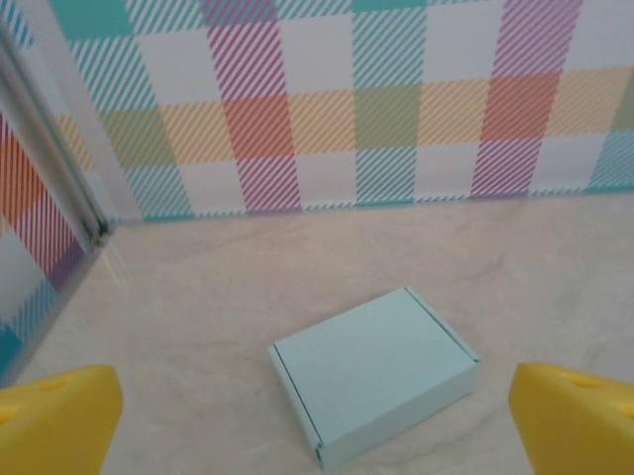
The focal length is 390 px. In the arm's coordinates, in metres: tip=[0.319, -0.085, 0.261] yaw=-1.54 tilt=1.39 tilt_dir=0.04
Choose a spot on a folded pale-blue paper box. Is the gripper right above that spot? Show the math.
Folded pale-blue paper box: pixel (371, 368)
Where the gripper would land: below the image
Error right in the image: about 0.035 m
Error up in the image: about 0.143 m
Image right, in the arm's axes = (cos(yaw), sin(yaw)) = (cos(-1.54), sin(-1.54)) = (0.031, -1.000)
Image up, in the arm's axes = (-sin(yaw), cos(yaw)) = (1.000, 0.031)
Move = error right * image right + error up * image up = 0.035 * (0.031, -1.000) + 0.143 * (1.000, 0.031) = (0.144, -0.031) m
Target = tip + move = (0.319, -0.085) + (0.144, -0.031) = (0.463, -0.116) m
Length of the move = sqrt(0.144^2 + (-0.031)^2) = 0.147 m
Lined up (within 0.02 m)? 0.147 >= 0.02, so no
